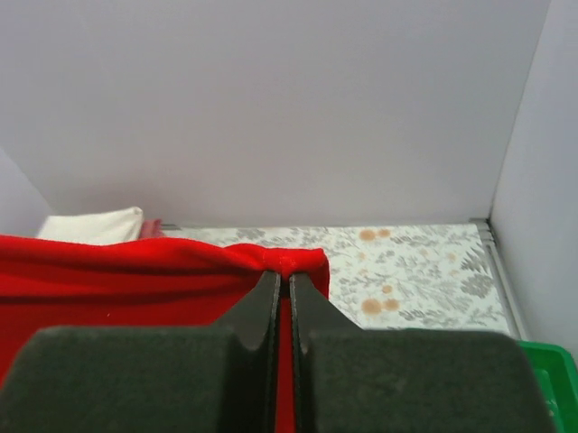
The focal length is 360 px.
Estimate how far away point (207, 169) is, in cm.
87.3
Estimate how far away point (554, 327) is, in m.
0.57
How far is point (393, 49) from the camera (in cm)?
61.8
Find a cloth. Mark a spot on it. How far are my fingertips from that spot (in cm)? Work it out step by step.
Where the fingertips would meet: pixel (286, 266), depth: about 14.9 cm
Cloth: pixel (119, 225), depth: about 88.7 cm
Ahead = object depth - fingertip depth = 88.7 - 14.9 = 73.8 cm
Right of the fingertips: about -42.5 cm
Down from the fingertips: about -0.5 cm
Distance = sqrt(ahead^2 + right^2 + down^2) = sqrt(73.8^2 + (-42.5)^2 + (-0.5)^2) = 85.2 cm
